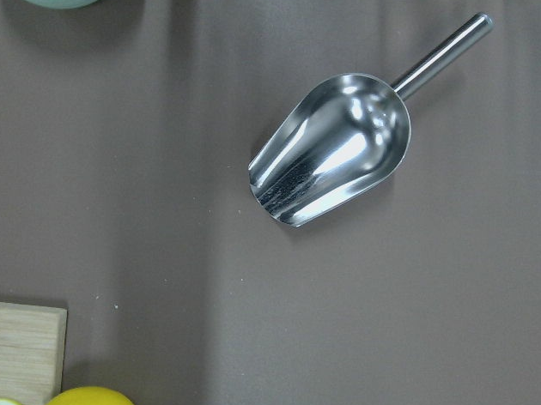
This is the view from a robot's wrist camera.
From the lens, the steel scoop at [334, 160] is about 346 mm away.
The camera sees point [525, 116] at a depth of 374 mm.
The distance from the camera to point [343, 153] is 345 mm.
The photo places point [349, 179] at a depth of 345 mm.
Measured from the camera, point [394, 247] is 370 mm away.
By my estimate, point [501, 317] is 370 mm from the camera.
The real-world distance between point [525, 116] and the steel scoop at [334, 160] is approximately 192 mm.
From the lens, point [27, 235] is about 369 mm away.
